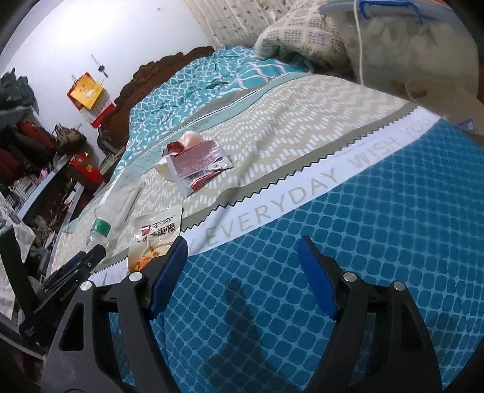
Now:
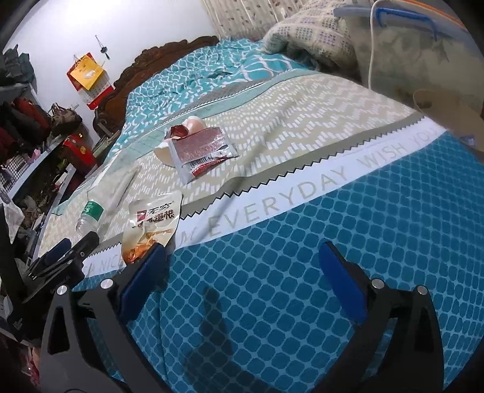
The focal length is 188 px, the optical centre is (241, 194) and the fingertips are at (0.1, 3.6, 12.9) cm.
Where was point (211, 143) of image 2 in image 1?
[207, 156]
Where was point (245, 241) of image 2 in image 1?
[239, 249]
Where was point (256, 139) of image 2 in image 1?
[249, 149]
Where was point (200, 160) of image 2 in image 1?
[198, 173]
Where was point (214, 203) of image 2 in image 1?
[210, 215]
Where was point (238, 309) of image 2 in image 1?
[233, 313]
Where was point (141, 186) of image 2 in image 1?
[146, 201]
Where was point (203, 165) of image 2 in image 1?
[201, 178]
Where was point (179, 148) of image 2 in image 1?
[177, 164]
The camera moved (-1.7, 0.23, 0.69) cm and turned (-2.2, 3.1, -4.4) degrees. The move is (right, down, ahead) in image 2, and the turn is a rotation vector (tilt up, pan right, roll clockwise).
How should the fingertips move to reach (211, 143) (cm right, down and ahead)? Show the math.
Match in image 1: (207, 156)
Lens distortion: small
With the camera's turn undone = (207, 156) rotated by (2.2, -3.1, 4.4) degrees = (199, 145)
Parallax in x = 199 - 211 = -12 px
Pixels from centre = 199 - 241 = -42 px
Depth = (focal length * move right - pixels from centre * move ahead) / parallax = (188 * (-1.7) - (-42) * 0.69) / (-12) = (-319.6 - (-28.98)) / (-12) = -290.62 / (-12) = 24.2 cm
Right of the camera: about -4.0 cm
Down from the camera: about -6.8 cm
Offset = (right, down, depth) - fingertips = (-4.0, -6.8, 24.2) - (0.1, 3.6, 12.9) = (-4.1, -10.4, 11.3) cm
If I closed now, would that point be between the fingertips? no
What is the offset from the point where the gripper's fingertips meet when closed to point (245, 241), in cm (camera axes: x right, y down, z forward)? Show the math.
Match in image 1: (239, 249)
Lens distortion: small
With the camera's turn undone = (239, 249) rotated by (2.2, -3.1, 4.4) degrees = (225, 241)
Parallax in x = 225 - 245 = -20 px
Pixels from centre = 225 - 241 = -16 px
Depth = (focal length * move right - pixels from centre * move ahead) / parallax = (188 * (-1.7) - (-16) * 0.69) / (-20) = (-319.6 - (-11.04)) / (-20) = -308.56 / (-20) = 15.4 cm
Right of the camera = (x - centre x) * depth / focal length = (245 - 241) * 15.4 / 188 = 0.3 cm
Down from the camera = (y - centre y) * depth / focal length = (241 - 194) * 15.4 / 188 = 3.9 cm
Offset = (right, down, depth) - fingertips = (0.3, 3.9, 15.4) - (0.1, 3.6, 12.9) = (0.2, 0.3, 2.5) cm
If I closed now, would that point be between the fingertips? no
